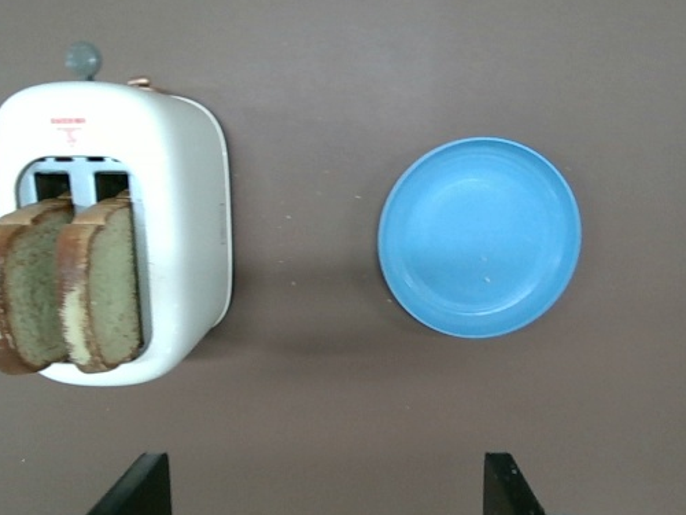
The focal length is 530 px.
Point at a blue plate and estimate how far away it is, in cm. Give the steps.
Pixel: (482, 219)
Endpoints: (379, 237), (579, 237)
Span in the image = 579 - 379 = 200 px
Actual span ~ 19.8 cm
Depth = focal length * actual span / span in the image = 530 * 19.8 / 200 = 52.5 cm
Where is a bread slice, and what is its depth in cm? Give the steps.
Pixel: (11, 260)
Endpoints: (15, 373), (23, 208)
Span in the image = sqrt((23 - 15)**2 + (373 - 208)**2) = 165 px
Actual span ~ 10.4 cm
Depth = focal length * actual span / span in the image = 530 * 10.4 / 165 = 33.4 cm
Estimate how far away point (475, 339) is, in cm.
56.6
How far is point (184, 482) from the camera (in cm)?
59.3
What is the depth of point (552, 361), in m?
0.572
